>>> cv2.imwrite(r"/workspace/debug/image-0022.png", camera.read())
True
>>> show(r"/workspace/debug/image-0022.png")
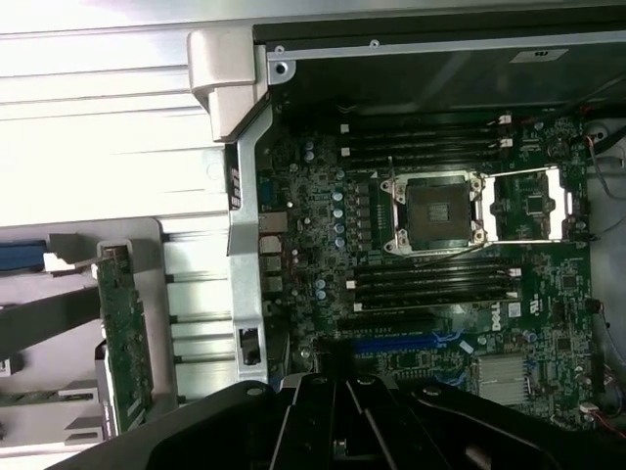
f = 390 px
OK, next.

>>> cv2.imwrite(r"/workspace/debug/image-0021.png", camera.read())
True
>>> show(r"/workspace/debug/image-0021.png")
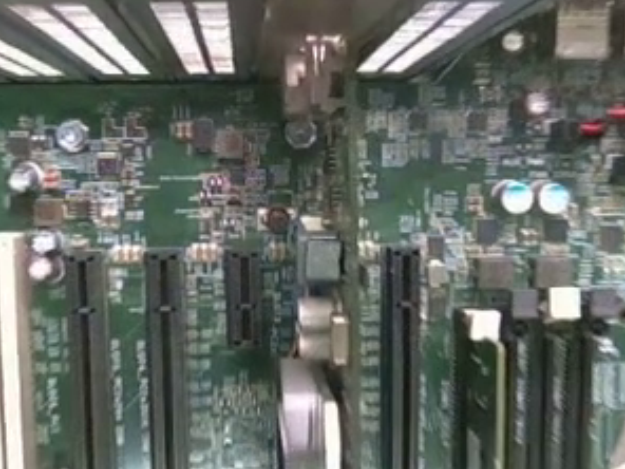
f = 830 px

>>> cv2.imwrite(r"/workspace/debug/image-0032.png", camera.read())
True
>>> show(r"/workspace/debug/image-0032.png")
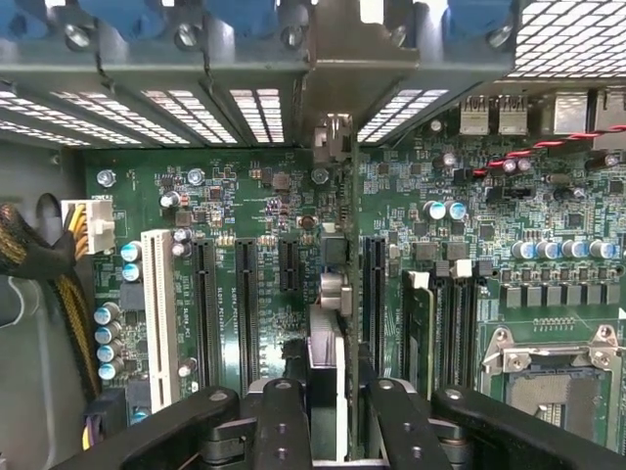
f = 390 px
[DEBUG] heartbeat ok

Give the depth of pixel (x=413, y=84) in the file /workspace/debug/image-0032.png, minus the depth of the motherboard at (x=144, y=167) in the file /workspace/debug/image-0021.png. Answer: -12.9 cm
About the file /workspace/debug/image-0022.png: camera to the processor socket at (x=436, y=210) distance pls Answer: 35.2 cm
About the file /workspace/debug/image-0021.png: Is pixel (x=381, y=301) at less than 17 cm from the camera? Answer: No
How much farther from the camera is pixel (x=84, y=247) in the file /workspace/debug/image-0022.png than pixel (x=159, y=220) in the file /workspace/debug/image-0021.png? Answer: 14.7 cm
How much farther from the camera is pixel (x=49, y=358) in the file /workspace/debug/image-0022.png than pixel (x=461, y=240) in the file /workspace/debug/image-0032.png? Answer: 17.4 cm
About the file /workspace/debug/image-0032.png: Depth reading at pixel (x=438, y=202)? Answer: 18.9 cm
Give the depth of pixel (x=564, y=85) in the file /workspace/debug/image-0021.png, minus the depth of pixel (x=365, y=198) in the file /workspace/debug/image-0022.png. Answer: -12.6 cm
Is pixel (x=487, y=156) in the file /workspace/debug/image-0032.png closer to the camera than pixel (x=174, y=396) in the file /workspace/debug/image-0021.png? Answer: Yes
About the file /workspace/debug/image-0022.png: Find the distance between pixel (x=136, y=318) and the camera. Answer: 33.6 cm
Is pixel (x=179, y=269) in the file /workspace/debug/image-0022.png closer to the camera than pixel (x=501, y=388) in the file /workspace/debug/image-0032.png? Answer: No
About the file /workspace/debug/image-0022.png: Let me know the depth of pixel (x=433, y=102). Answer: 33.3 cm
